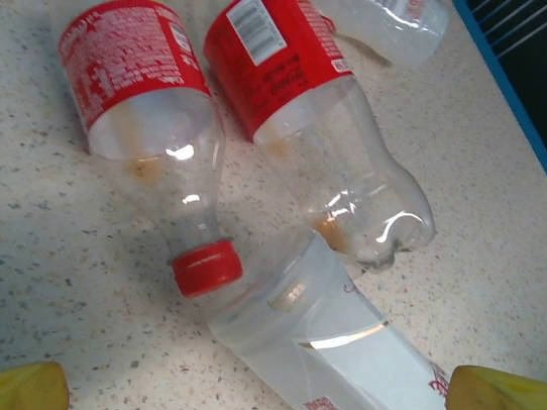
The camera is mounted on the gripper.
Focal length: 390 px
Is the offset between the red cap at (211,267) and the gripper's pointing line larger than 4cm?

no

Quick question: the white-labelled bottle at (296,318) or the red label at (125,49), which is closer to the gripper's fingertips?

the white-labelled bottle

